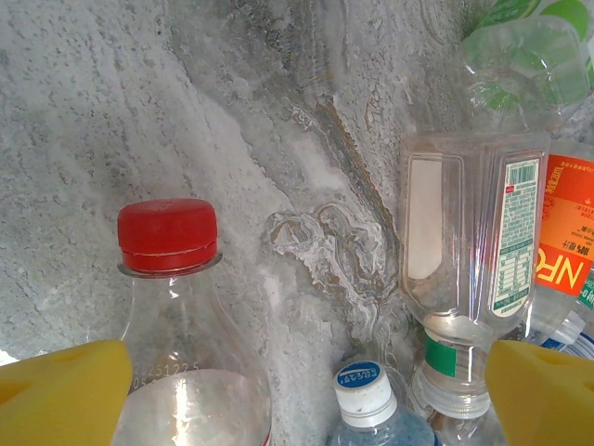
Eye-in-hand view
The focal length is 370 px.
Input: What distance separates pixel <6, 214> from the camera? Roughly is fine. Tell me briefly.
Output: Maybe 5 inches.
Input: What's the distance from my viewpoint to the blue-and-white-capped bottle @ <372, 399>? Roughly is fine. Tell me briefly.
Output: Depth: 7 inches.
Input: Need depth of pixel <204, 230> from the camera. Roughly is fine. Tell me briefly.
Output: Depth: 4 inches.
